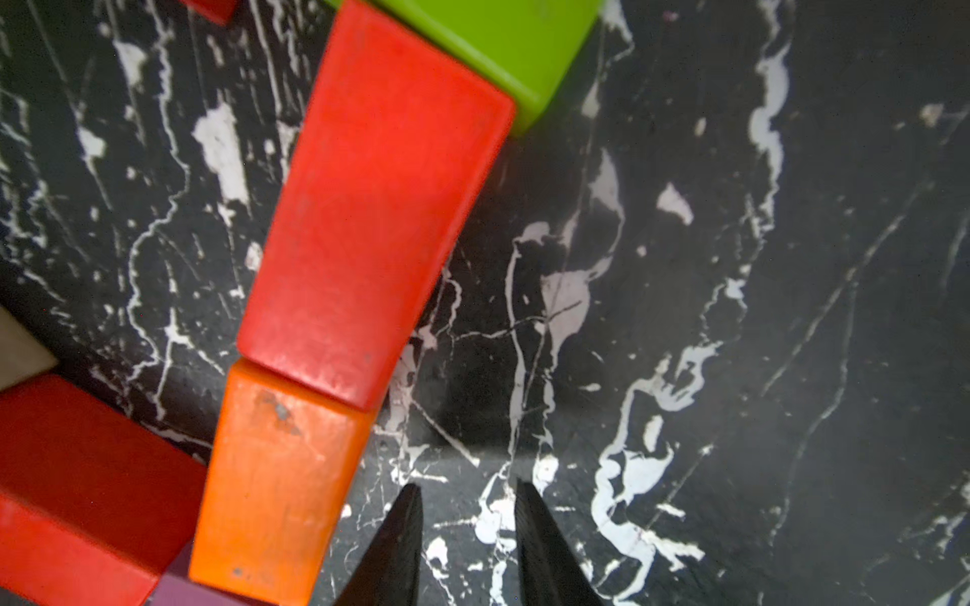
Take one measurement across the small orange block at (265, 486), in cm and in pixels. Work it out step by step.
Physical size ≈ 2.9 cm
Endpoints: (209, 466), (340, 514)
Size in the image = sqrt((340 - 209)^2 + (514 - 466)^2) = 140 px
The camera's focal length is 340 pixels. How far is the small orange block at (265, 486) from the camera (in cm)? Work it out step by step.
Depth = focal length * physical size / size in the image = 340 * 2.9 / 140 = 7.0 cm
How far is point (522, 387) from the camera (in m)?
0.10
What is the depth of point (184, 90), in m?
0.08
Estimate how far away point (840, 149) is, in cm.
8.3
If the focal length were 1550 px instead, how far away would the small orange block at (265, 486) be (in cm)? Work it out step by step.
Depth = focal length * physical size / size in the image = 1550 * 2.9 / 140 = 32.1 cm
